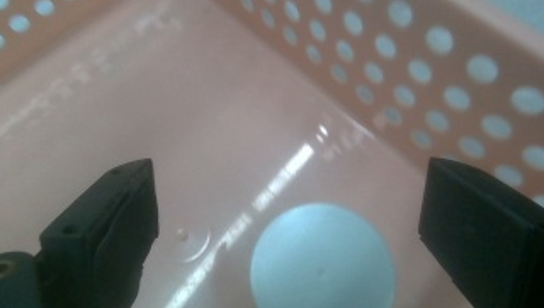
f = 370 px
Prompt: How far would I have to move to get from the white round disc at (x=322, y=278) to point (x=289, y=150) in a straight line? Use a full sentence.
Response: The real-world distance between the white round disc at (x=322, y=278) and point (x=289, y=150) is approximately 0.082 m.

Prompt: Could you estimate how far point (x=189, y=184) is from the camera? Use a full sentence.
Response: In this image, the depth of point (x=189, y=184) is roughly 0.171 m.

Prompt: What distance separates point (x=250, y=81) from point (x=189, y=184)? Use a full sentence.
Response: The segment joining point (x=250, y=81) and point (x=189, y=184) has a length of 0.062 m.

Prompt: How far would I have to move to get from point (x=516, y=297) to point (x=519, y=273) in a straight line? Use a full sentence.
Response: Point (x=516, y=297) and point (x=519, y=273) sit about 0.004 m from each other.

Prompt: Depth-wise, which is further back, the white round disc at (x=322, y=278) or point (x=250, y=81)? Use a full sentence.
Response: Of the white round disc at (x=322, y=278) and point (x=250, y=81), the more distant from the viewpoint is point (x=250, y=81).

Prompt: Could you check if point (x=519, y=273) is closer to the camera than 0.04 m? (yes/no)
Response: No.

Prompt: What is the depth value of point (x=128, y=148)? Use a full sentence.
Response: The camera is separated from point (x=128, y=148) by 0.178 m.

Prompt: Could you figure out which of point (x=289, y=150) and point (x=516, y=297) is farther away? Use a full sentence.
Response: Of point (x=289, y=150) and point (x=516, y=297), the more remote from the camera is point (x=289, y=150).

